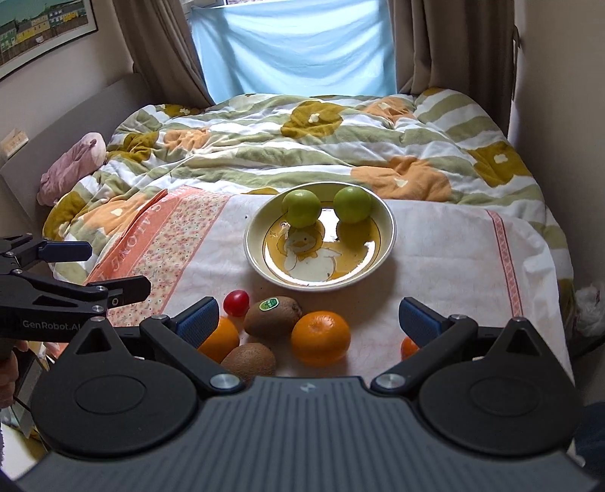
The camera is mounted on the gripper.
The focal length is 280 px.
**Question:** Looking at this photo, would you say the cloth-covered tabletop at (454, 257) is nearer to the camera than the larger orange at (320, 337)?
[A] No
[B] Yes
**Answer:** A

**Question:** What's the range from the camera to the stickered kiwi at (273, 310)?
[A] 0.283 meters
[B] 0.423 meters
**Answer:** A

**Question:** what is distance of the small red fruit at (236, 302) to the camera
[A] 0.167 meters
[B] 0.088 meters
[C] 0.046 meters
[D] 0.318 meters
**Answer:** D

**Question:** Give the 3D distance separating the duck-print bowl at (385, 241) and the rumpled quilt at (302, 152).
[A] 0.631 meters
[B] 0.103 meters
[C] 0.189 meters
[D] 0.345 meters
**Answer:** A

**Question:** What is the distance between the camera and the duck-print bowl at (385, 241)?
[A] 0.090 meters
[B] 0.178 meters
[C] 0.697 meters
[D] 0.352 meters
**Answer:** D

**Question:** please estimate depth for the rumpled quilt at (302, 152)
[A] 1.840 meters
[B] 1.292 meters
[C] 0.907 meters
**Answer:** C

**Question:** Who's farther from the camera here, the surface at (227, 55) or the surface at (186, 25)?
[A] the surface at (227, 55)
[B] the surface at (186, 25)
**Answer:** A

